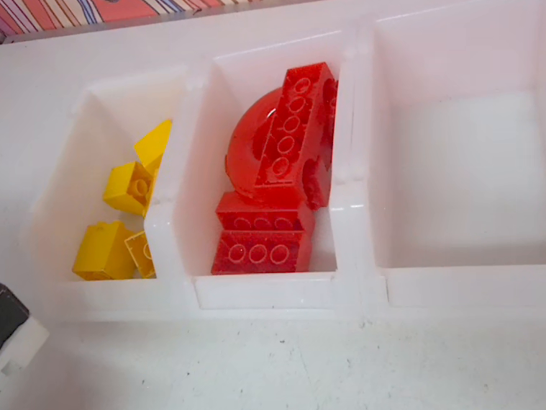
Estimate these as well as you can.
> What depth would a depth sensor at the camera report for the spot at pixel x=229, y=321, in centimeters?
34.1
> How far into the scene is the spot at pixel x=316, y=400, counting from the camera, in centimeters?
29.2
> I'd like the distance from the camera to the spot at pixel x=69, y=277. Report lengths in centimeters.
37.6
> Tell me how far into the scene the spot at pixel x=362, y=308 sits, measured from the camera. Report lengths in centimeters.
27.3
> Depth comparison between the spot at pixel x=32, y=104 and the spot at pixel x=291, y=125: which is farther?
spot at pixel x=32, y=104
